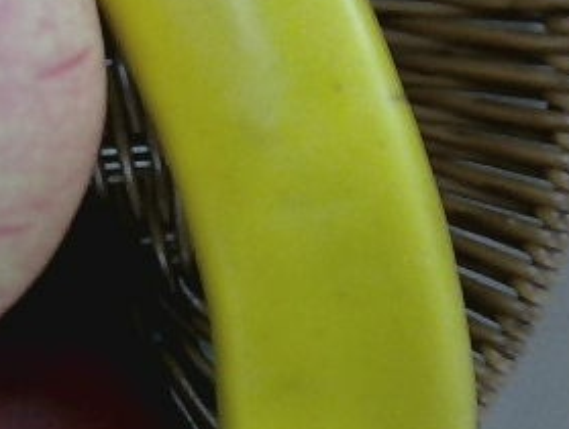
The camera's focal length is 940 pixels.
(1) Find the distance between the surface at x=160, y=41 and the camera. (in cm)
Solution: Around 11.8 centimeters.
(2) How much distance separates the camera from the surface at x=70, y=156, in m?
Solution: 0.106 meters.
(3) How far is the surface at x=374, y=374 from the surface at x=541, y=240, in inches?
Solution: 1.7 inches
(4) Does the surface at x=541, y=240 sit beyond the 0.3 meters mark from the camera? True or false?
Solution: False
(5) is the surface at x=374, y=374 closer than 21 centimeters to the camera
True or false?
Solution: True
